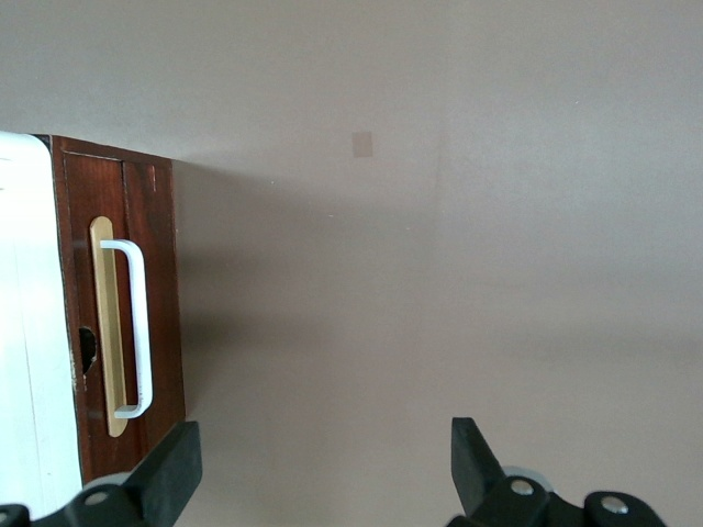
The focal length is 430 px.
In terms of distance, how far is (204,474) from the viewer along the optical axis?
58.5 centimetres

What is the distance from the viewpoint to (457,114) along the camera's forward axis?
1.651 feet

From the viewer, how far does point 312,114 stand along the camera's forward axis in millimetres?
503

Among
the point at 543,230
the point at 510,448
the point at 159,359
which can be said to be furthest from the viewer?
the point at 510,448

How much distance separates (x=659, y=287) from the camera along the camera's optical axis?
0.542 m

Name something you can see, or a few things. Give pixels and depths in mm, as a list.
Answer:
- pale wood strip (104, 331): 379 mm

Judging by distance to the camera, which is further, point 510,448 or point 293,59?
point 510,448

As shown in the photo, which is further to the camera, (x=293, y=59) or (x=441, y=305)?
(x=441, y=305)

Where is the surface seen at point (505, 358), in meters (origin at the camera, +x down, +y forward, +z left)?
(0.116, 0.557, -0.198)

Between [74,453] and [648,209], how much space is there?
0.661m

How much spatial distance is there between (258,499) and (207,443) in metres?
0.109

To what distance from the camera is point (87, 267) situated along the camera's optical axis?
35.9 centimetres

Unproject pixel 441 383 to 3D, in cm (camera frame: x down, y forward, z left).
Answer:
(15.1, 56.2, -11.4)

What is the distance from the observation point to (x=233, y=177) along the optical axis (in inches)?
20.28

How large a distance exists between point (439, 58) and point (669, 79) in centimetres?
27.2

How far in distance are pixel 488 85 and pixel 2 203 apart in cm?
47.8

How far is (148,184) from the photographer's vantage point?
0.460 m

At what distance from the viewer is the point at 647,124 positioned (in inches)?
19.97
